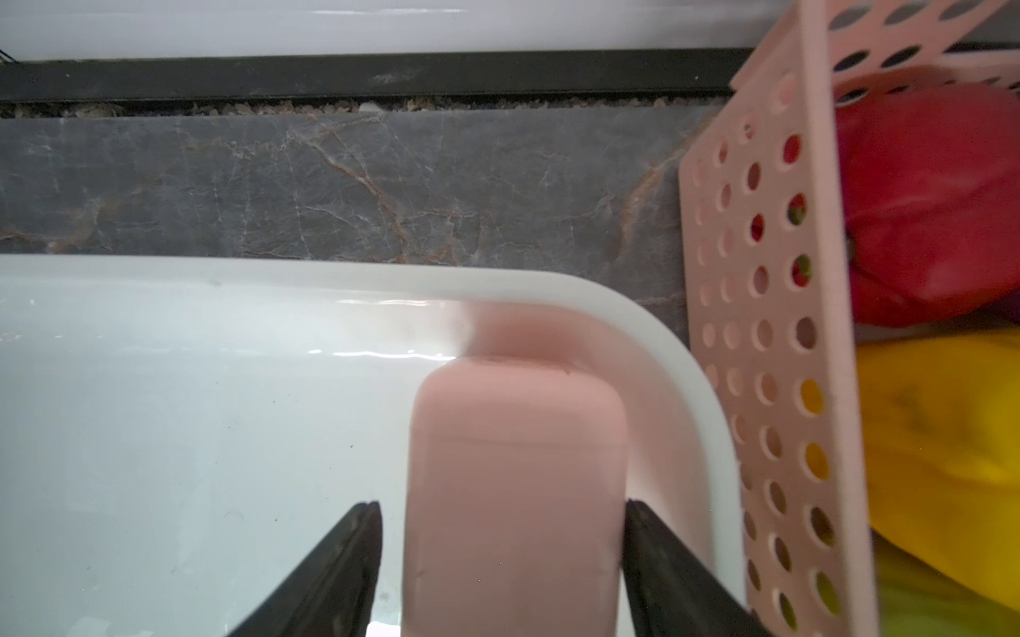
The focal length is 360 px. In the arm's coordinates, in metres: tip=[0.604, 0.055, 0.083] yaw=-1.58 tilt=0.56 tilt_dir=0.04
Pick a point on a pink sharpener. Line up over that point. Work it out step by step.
Pink sharpener: pixel (512, 486)
Where the gripper would land: (501, 519)
Error right in the picture ≈ 0.003 m
Error up in the picture ≈ 0.013 m
Picture right, in the arm's axes = (cos(yaw), sin(yaw)) = (cos(-1.58), sin(-1.58)) = (-0.009, -1.000)
Picture up, in the arm's axes = (-sin(yaw), cos(yaw)) = (1.000, -0.009)
Move = error right × picture right + error up × picture up = 0.003 × (-0.009, -1.000) + 0.013 × (1.000, -0.009) = (0.013, -0.003) m
Target = tip + move = (0.604, 0.055) + (0.013, -0.003) = (0.617, 0.052) m
Distance to move = √(0.013² + (-0.003)²) = 0.013 m
Lined up before the move (within 0.02 m)? 0.013 < 0.02, so yes
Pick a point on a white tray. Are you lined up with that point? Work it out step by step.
White tray: pixel (277, 270)
Where the gripper would land: (501, 519)
Error right in the picture ≈ -0.061 m
Error up in the picture ≈ 0.060 m
Picture right, in the arm's axes = (cos(yaw), sin(yaw)) = (cos(-1.58), sin(-1.58)) = (-0.009, -1.000)
Picture up, in the arm's axes = (-sin(yaw), cos(yaw)) = (1.000, -0.009)
Move = error right × picture right + error up × picture up = -0.061 × (-0.009, -1.000) + 0.060 × (1.000, -0.009) = (0.061, 0.060) m
Target = tip + move = (0.604, 0.055) + (0.061, 0.060) = (0.665, 0.115) m
Distance to move = √(0.061² + 0.060²) = 0.086 m
Lined up (within 0.02 m)? 0.086 ≥ 0.02, so no
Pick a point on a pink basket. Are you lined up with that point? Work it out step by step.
Pink basket: pixel (772, 342)
Where the gripper would land: (501, 519)
Error right in the picture ≈ 0.079 m
Error up in the picture ≈ 0.045 m
Picture right, in the arm's axes = (cos(yaw), sin(yaw)) = (cos(-1.58), sin(-1.58)) = (-0.009, -1.000)
Picture up, in the arm's axes = (-sin(yaw), cos(yaw)) = (1.000, -0.009)
Move = error right × picture right + error up × picture up = 0.079 × (-0.009, -1.000) + 0.045 × (1.000, -0.009) = (0.044, -0.079) m
Target = tip + move = (0.604, 0.055) + (0.044, -0.079) = (0.648, -0.024) m
Distance to move = √(0.044² + (-0.079)²) = 0.090 m
Lined up (within 0.02 m)? 0.090 ≥ 0.02, so no
